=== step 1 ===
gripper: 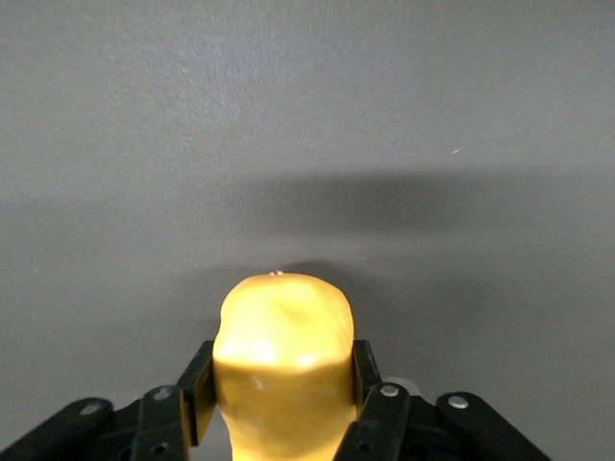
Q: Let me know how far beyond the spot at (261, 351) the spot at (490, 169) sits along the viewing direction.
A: It's 4.2 cm farther away.
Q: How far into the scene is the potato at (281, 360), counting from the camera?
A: 13.4 cm from the camera.
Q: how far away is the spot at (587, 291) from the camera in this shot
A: I'd say 19.2 cm.
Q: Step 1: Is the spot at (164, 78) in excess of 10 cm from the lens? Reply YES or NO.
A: YES
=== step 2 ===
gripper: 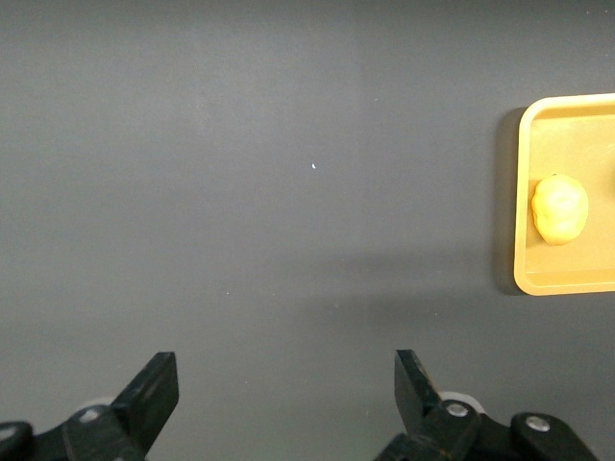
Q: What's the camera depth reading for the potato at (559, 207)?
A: Depth: 45.8 cm.
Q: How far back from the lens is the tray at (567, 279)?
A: The camera is 52.0 cm from the tray at (567, 279).
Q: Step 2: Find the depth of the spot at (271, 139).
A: I'd estimate 50.4 cm.
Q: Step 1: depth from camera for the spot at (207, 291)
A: About 19.2 cm from the camera.
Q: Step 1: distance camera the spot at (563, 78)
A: Approximately 16.8 cm.
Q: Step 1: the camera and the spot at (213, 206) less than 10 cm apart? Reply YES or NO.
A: NO
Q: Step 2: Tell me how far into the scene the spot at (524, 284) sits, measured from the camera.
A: 51.0 cm or so.
